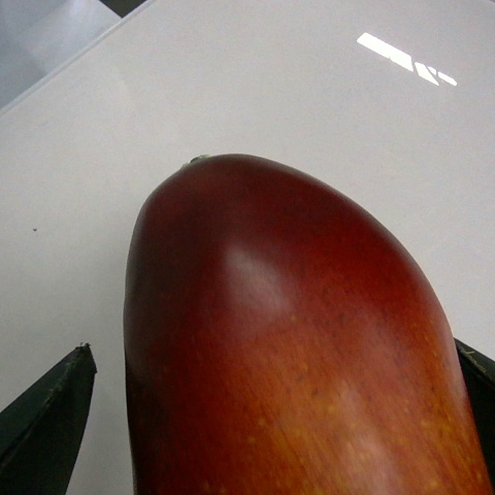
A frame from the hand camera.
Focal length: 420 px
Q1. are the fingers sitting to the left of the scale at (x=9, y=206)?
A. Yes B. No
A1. B

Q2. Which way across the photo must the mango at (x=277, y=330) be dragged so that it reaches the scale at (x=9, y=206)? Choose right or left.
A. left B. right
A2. A

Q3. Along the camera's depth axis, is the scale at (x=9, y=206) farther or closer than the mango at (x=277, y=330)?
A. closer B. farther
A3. B

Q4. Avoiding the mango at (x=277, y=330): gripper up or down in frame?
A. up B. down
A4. B

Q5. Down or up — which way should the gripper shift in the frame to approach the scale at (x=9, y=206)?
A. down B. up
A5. B

